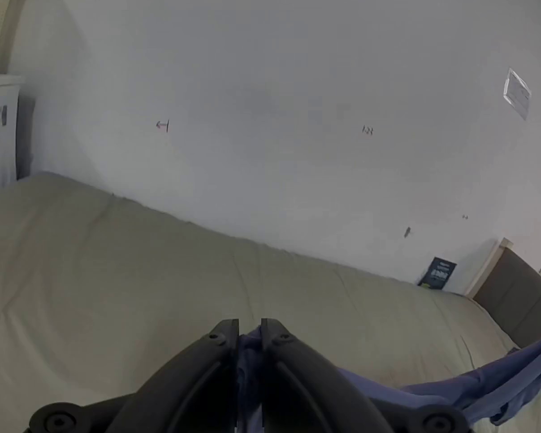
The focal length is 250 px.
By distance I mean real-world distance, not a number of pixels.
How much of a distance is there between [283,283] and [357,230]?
39.8 centimetres

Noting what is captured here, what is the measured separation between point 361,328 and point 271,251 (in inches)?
14.40

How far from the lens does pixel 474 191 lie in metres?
0.858

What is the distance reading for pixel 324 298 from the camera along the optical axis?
67.0 centimetres

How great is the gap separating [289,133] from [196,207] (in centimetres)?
40.7

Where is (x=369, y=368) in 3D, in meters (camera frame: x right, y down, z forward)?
(0.223, 0.333, 0.473)

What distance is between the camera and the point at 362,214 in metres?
0.889

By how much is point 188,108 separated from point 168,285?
0.547m

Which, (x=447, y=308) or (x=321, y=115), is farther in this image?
(x=447, y=308)

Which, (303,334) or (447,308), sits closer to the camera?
(303,334)

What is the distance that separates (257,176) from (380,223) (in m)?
0.489

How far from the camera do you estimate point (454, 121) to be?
75.0 cm

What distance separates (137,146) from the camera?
77.6 centimetres

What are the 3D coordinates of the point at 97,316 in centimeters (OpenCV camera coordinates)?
(-30.3, 17.9, 35.8)

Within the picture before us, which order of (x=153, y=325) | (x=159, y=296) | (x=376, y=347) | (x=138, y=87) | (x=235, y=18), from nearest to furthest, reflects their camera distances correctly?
(x=153, y=325), (x=159, y=296), (x=376, y=347), (x=235, y=18), (x=138, y=87)

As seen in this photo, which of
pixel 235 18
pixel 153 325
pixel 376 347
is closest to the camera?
pixel 153 325

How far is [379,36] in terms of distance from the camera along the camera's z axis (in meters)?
0.644

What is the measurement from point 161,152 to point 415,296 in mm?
1075

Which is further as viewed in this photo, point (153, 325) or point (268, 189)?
point (268, 189)

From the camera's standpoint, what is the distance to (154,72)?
0.680m

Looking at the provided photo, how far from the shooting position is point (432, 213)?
89.2 cm

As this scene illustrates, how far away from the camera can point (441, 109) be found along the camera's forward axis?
735mm

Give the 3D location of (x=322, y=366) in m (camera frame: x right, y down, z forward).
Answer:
(0.018, 0.048, 0.073)
